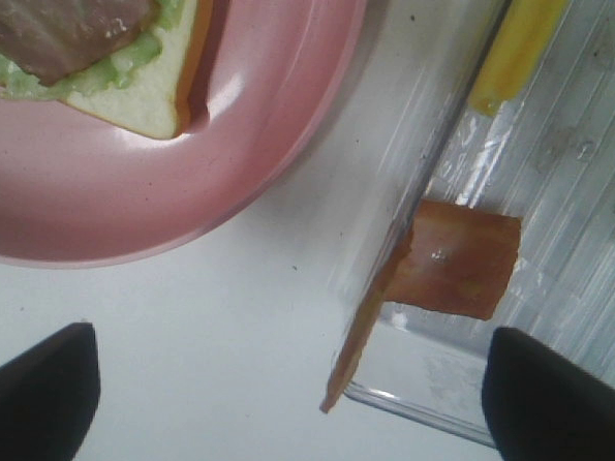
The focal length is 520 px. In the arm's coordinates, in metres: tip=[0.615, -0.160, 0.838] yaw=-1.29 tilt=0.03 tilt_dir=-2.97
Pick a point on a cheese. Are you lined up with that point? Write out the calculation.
Cheese: at (517, 53)
Where the gripper would land: (291, 220)
Error right in the picture ≈ 0.051 m
Error up in the picture ≈ 0.068 m
Picture right, in the arm's axes = (cos(yaw), sin(yaw)) = (cos(-1.29), sin(-1.29)) = (0.277, -0.961)
Picture up, in the arm's axes = (-sin(yaw), cos(yaw)) = (0.961, 0.277)
Move = error right × picture right + error up × picture up = 0.051 × (0.277, -0.961) + 0.068 × (0.961, 0.277) = (0.079, -0.030) m
Target = tip + move = (0.615, -0.160) + (0.079, -0.030) = (0.694, -0.190) m
Distance to move = √(0.079² + (-0.030)²) = 0.085 m
Lined up (within 0.02 m)? 0.085 ≥ 0.02, so no
